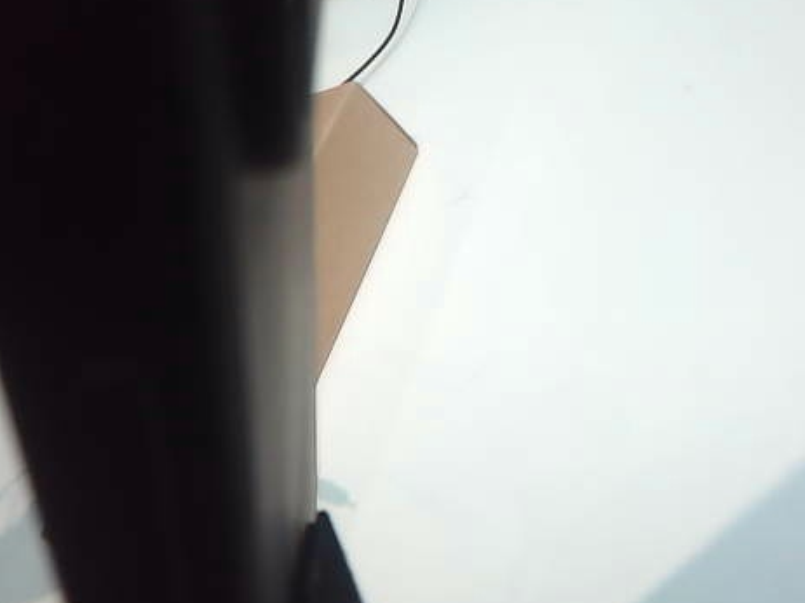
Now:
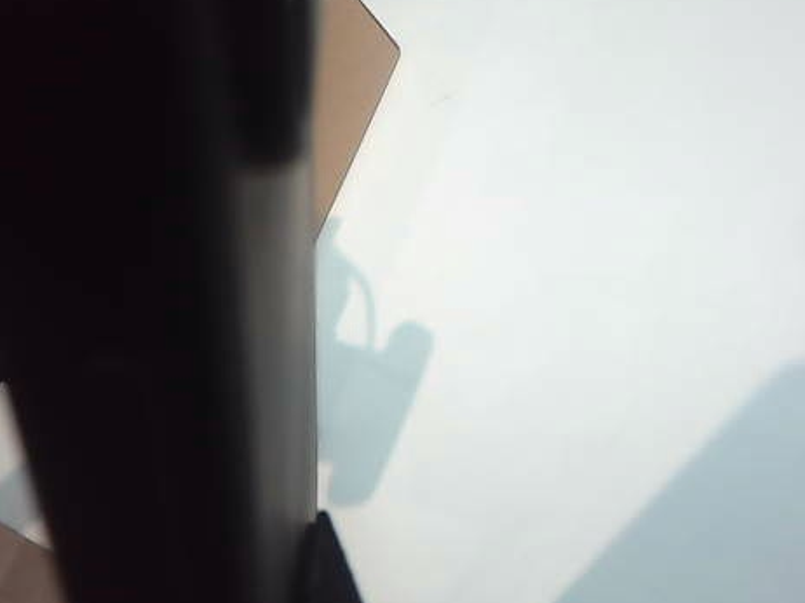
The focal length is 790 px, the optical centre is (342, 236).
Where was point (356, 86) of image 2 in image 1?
[371, 186]
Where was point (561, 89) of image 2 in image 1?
[575, 194]
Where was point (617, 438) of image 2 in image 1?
[636, 578]
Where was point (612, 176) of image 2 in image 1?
[627, 288]
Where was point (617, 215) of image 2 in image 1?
[633, 330]
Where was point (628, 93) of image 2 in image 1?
[641, 200]
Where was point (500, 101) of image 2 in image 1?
[514, 204]
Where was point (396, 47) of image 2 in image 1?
[413, 144]
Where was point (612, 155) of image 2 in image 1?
[626, 266]
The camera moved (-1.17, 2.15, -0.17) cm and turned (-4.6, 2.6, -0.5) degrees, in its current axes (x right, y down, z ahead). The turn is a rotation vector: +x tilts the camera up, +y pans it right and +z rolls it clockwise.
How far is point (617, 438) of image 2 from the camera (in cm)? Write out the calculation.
In image 1: (636, 578)
Lens distortion: small
Corrected for the turn = (636, 578) rotated by (4.6, -2.6, 0.5) degrees = (585, 503)
Disparity in y = 503 − 438 = 65 px
Pixels from centre = 503 − 236 = 267 px
Depth = (focal length × move down − pixels from centre × move ahead) ÷ disparity = (790 × 2.15 − 267 × (-0.17)) ÷ 65 = (1698.5 − (-45.39)) ÷ 65 = 1743.89 ÷ 65 = 26.8 cm
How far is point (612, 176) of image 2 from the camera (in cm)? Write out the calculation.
In image 1: (627, 288)
Lens distortion: small
Corrected for the turn = (627, 288) rotated by (4.6, -2.6, 0.5) degrees = (586, 226)
Disparity in y = 226 − 176 = 50 px
Pixels from centre = 226 − 236 = -10 px
Depth = (focal length × move down − pixels from centre × move ahead) ÷ disparity = (790 × 2.15 − (-10) × (-0.17)) ÷ 50 = (1698.5 − 1.7) ÷ 50 = 1696.8 ÷ 50 = 33.9 cm
